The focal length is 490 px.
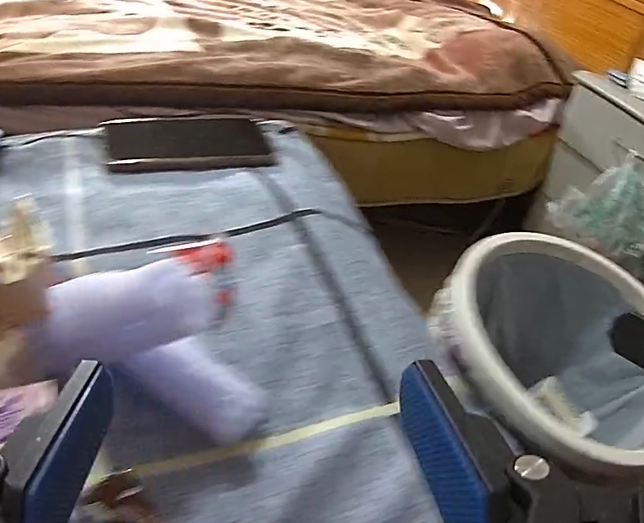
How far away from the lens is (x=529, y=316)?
1.472 ft

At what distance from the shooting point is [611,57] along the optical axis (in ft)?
3.716

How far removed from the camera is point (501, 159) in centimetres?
98.8

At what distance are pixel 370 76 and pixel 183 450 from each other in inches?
32.07

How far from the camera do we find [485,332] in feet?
1.487

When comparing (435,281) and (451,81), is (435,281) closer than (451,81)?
No

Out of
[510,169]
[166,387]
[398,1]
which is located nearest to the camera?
[166,387]

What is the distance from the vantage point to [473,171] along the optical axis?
98.2cm

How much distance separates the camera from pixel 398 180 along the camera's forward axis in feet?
3.032

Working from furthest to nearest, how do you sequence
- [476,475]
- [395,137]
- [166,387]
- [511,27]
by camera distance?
[511,27]
[395,137]
[166,387]
[476,475]

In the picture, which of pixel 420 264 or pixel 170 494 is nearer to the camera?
pixel 170 494

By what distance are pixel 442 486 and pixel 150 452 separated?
16.1 centimetres

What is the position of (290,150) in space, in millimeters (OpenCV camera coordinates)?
(-29, -106, 456)

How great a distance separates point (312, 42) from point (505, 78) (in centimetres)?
44.1

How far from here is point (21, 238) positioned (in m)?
0.206

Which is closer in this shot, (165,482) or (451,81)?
(165,482)

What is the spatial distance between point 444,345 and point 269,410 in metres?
0.131

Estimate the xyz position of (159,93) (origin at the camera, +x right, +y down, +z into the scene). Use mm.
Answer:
(-240, -254, 676)

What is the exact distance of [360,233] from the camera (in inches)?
14.70

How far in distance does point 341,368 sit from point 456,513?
0.626 ft

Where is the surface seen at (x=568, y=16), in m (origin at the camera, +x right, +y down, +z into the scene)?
(0.793, -0.737, 1.242)

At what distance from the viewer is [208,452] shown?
0.212 metres

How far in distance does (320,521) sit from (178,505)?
0.206ft
